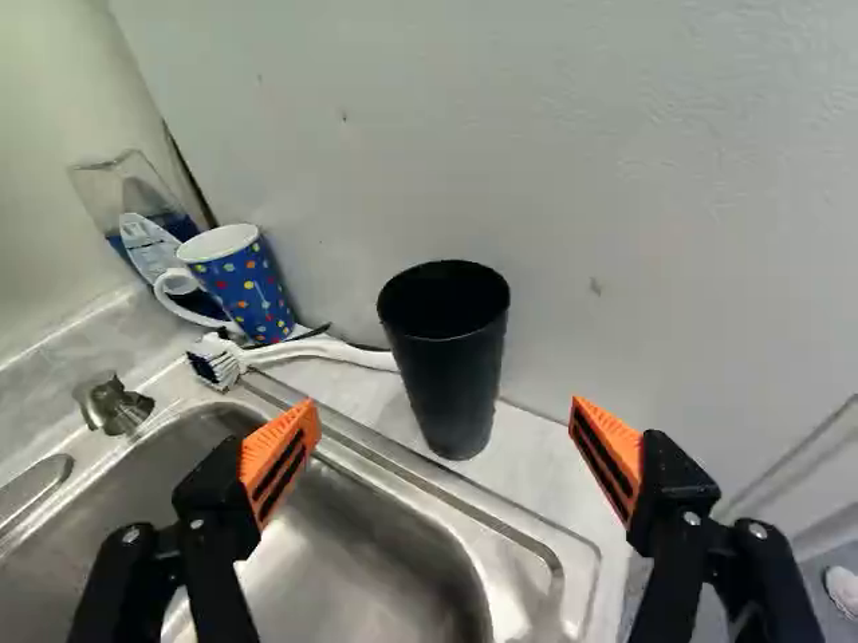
Question: Does the upright black cup measure less than 100 millimeters from side to side? (Y/N)
Answer: Y

Question: Report the point-to-point distance between the sink and the white brush. Measure in mm. Number only.
Answer: 227

Question: Where along the depth axis is the dotted blue mug, counting from the camera in mm? Number only.
Answer: 364

Question: Check which of the sink and the upright black cup is farther from the camera.
Answer: sink

Question: the depth at the white brush in mm? Number only.
Answer: 397

